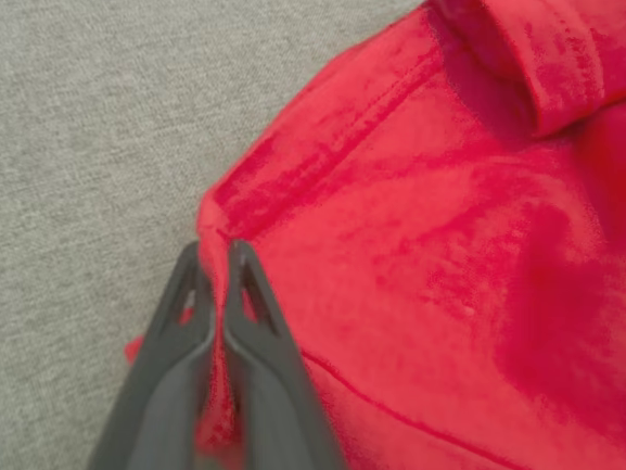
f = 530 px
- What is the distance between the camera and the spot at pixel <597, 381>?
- 11.6 centimetres
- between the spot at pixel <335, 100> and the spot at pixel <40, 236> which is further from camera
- The spot at pixel <335, 100>
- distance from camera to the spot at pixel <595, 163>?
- 14.9 centimetres
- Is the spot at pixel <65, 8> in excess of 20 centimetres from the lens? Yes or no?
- No
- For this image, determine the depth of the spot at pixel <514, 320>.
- 12.5 centimetres
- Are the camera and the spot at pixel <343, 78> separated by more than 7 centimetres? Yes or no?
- Yes
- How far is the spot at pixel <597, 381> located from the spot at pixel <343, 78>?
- 9.1 centimetres
